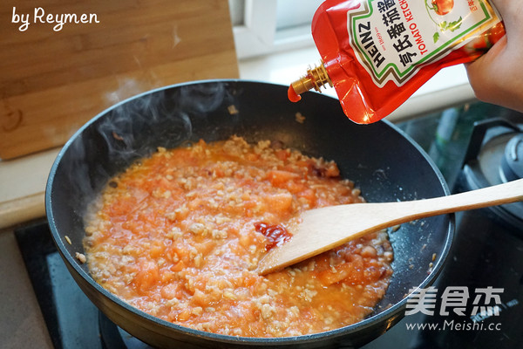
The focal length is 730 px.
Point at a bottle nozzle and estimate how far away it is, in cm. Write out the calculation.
Pixel: (309, 82)
Edges: (288, 96), (326, 71)
Size in pixels = sqrt((326 - 288)^2 + (96 - 71)^2) = 45 px
Real size: about 3.2 cm
Depth = focal length * real size / size in pixels = 730 * 3.2 / 45 = 51.9 cm
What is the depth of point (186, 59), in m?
0.69
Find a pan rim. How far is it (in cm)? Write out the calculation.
Pixel: (247, 340)
Edges: (45, 208), (436, 277)
Size in pixels = sqrt((436 - 45)^2 + (277 - 208)^2) = 397 px
Real size: about 25.1 cm
Depth = focal length * real size / size in pixels = 730 * 25.1 / 397 = 46.2 cm
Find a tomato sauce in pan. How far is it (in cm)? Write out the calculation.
Pixel: (222, 239)
Edges: (89, 215), (390, 270)
Size in pixels = sqrt((390 - 89)^2 + (270 - 215)^2) = 306 px
Real size: about 24.1 cm
Depth = focal length * real size / size in pixels = 730 * 24.1 / 306 = 57.5 cm
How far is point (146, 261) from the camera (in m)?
0.56
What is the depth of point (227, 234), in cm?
58.2
